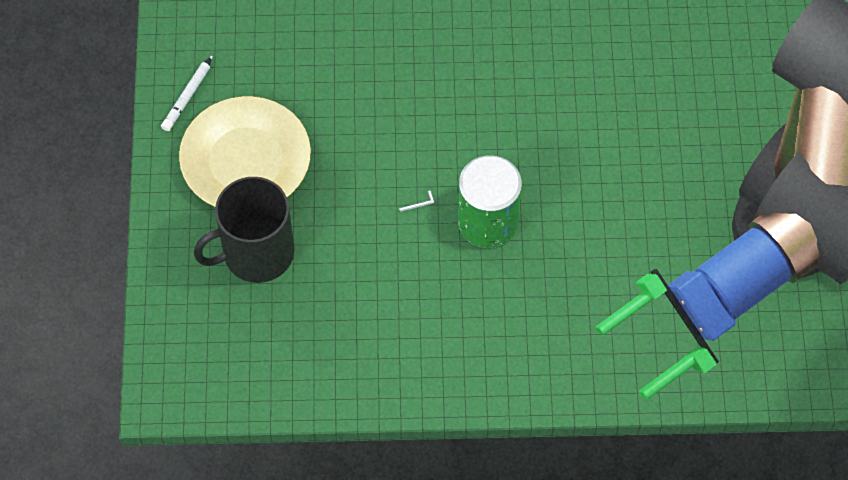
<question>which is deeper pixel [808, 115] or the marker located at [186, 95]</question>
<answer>The marker located at [186, 95] is the more distant one.</answer>
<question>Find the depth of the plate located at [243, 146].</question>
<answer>The plate located at [243, 146] sits about 255 cm away.</answer>
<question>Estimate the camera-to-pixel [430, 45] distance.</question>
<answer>Roughly 262 cm from the viewpoint.</answer>
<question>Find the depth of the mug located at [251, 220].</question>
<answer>The mug located at [251, 220] sits about 251 cm away.</answer>
